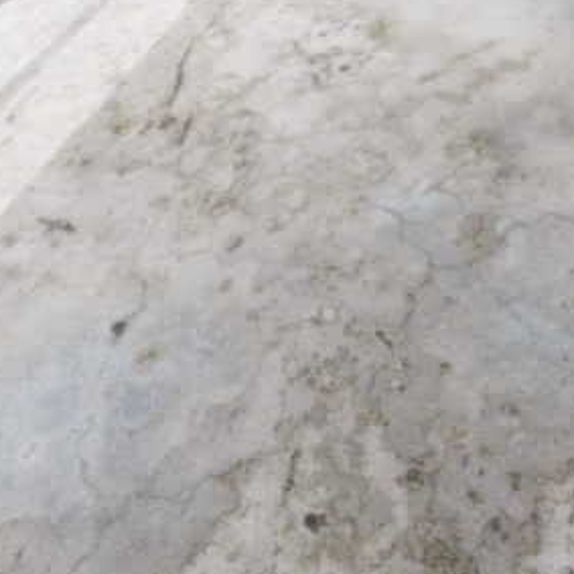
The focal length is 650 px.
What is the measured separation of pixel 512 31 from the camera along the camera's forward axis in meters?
2.32

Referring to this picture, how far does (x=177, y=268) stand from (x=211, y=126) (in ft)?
2.24

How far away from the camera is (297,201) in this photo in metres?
2.13

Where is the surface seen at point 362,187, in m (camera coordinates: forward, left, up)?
(2.09, -0.24, 0.33)

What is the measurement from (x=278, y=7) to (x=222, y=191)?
1.15 m

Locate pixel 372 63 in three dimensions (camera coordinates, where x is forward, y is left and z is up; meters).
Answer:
(2.43, -0.33, 0.88)

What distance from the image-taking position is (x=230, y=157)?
2349 millimetres

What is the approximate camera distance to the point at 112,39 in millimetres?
3107

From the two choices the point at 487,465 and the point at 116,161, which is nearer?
the point at 487,465

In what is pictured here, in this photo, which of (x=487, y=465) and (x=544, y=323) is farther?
(x=544, y=323)

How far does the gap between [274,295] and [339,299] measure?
199 millimetres

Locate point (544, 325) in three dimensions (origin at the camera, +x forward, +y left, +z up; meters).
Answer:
(1.67, -0.64, -0.08)

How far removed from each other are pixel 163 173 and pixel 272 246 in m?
0.62

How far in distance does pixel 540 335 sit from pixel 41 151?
2100mm

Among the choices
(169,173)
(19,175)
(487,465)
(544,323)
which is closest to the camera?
(487,465)

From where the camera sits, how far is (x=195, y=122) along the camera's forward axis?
2526mm

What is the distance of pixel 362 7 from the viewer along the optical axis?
2675 millimetres

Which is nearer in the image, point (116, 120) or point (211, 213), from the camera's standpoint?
point (211, 213)

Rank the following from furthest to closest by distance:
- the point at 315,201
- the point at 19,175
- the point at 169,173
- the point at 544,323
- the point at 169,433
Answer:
1. the point at 19,175
2. the point at 169,173
3. the point at 315,201
4. the point at 169,433
5. the point at 544,323

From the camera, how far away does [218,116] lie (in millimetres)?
2508

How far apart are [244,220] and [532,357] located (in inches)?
38.7

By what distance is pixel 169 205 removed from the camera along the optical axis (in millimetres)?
2290

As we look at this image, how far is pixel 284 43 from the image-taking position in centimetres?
267
